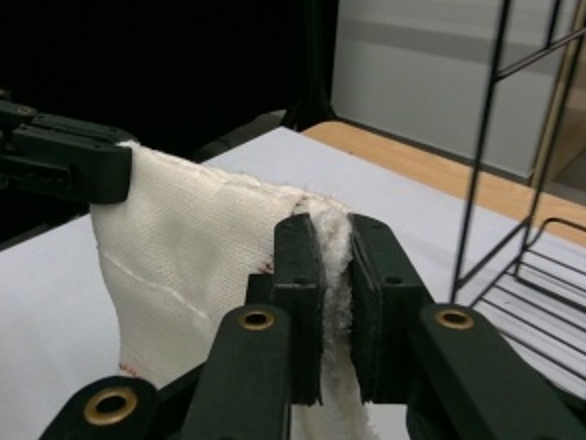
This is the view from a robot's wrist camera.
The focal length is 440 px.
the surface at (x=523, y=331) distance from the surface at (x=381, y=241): 0.271 metres
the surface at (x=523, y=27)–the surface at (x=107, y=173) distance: 1.415 metres
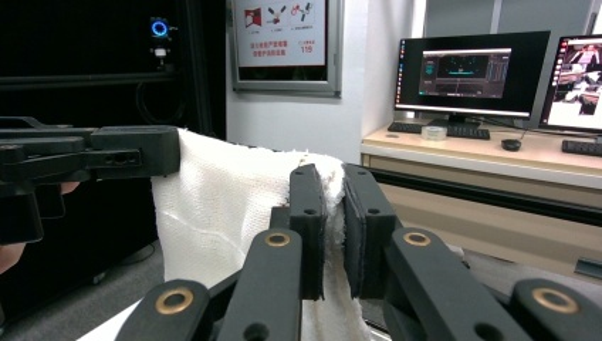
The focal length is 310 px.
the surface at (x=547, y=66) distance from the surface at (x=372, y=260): 1.605 metres
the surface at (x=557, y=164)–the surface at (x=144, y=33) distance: 1.652 metres
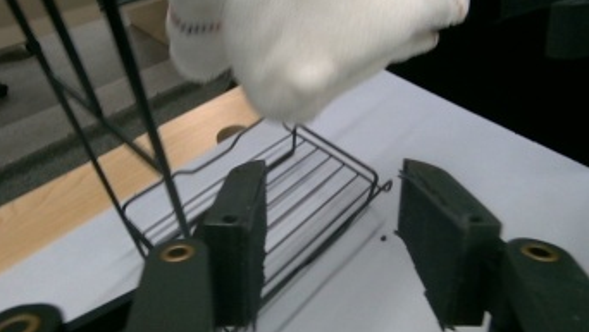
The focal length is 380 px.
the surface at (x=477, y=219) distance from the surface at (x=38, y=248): 0.402 metres
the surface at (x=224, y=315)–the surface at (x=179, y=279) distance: 0.019 metres
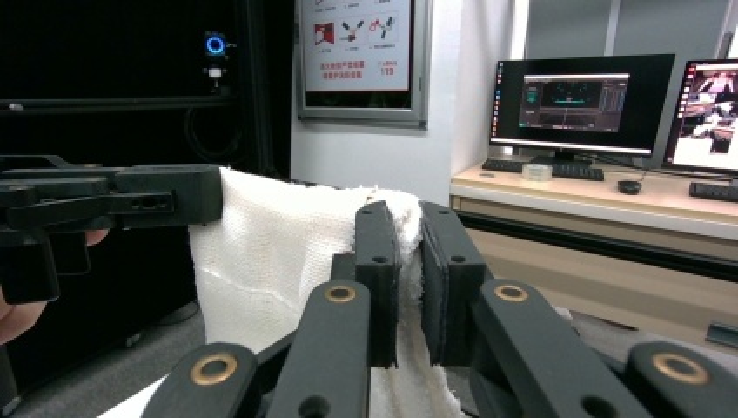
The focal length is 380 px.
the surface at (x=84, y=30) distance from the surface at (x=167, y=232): 0.810 metres
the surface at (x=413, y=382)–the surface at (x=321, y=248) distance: 0.057 metres
